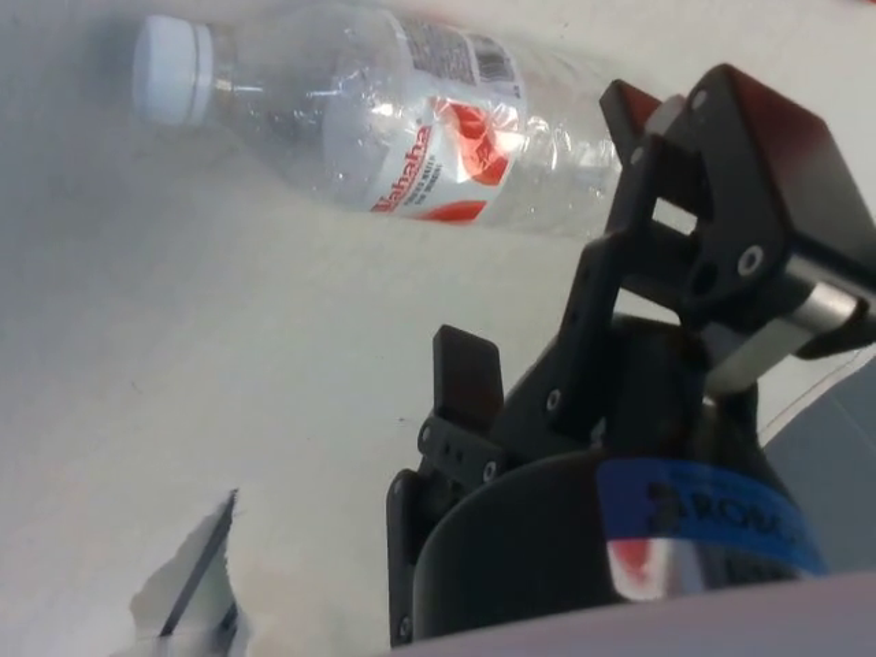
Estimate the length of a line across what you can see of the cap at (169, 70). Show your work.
Real span ≈ 2.4 cm
Edge pixels: (133, 70), (212, 70)
Apparent span = 212 - 133 = 79 px
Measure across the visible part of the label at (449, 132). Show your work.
Real span ≈ 6.5 cm
Edge pixels: (440, 219), (460, 30)
Apparent span = √((460 - 440)² + (219 - 30)²) = 190 px
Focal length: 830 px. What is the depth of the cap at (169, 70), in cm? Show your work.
Depth = focal length · real span / apparent span = 830 · 2.4 / 79 = 25.2 cm
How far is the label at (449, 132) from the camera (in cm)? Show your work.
Depth = focal length · real span / apparent span = 830 · 6.5 / 190 = 28.4 cm
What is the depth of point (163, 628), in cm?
56.2
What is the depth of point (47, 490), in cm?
42.2
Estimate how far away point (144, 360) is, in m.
0.383
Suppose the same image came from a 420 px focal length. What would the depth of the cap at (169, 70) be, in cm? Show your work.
Depth = focal length · real span / apparent span = 420 · 2.4 / 79 = 12.8 cm
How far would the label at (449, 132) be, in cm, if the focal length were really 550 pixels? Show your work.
Depth = focal length · real span / apparent span = 550 · 6.5 / 190 = 18.8 cm
